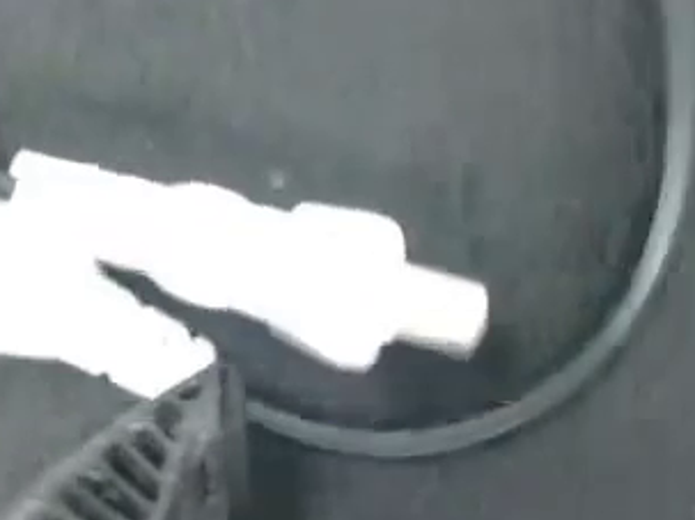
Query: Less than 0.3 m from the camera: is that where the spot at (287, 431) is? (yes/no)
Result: Yes
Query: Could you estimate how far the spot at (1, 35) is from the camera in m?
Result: 0.148
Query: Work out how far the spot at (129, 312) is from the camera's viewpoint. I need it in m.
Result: 0.145
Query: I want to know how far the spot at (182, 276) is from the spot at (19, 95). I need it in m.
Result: 0.035
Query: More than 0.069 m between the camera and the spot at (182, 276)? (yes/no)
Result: Yes
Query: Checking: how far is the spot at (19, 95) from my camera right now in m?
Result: 0.148
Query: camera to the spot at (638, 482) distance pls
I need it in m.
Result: 0.164
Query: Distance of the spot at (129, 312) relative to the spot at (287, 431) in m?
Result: 0.029
